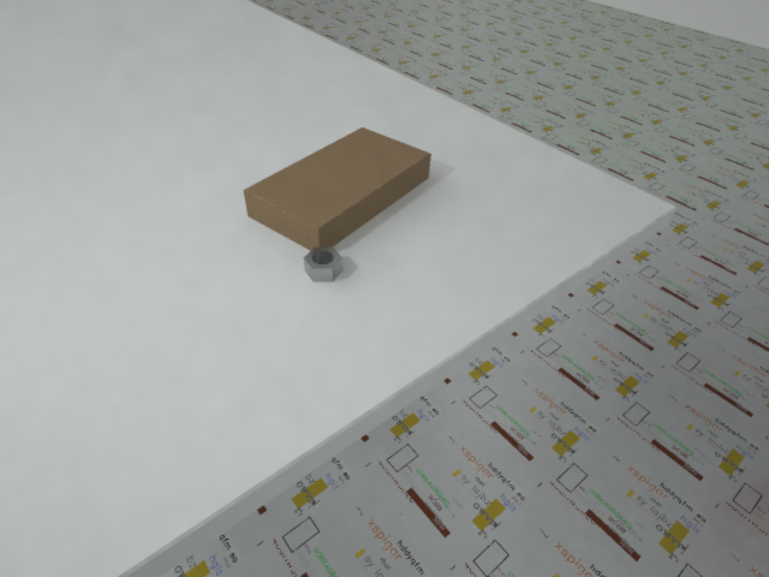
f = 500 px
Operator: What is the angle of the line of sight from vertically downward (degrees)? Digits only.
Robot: 47
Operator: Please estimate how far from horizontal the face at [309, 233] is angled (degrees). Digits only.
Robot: 90
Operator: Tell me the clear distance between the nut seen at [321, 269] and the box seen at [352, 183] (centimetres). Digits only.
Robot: 0.6
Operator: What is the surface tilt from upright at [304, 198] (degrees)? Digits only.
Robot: 90
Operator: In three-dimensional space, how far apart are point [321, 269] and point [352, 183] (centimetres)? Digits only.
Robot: 12.6
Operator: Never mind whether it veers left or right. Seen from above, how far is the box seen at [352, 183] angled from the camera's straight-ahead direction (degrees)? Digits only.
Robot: 35
